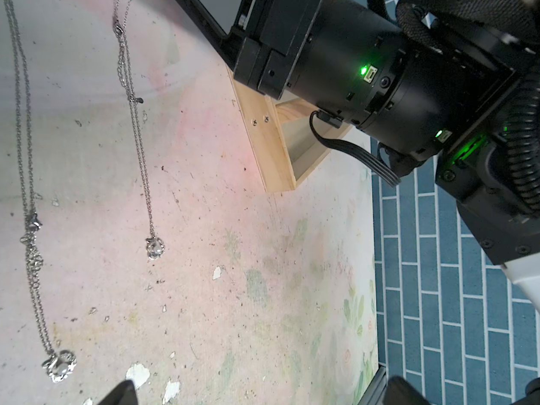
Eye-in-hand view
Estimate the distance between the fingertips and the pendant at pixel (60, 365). 136 mm.
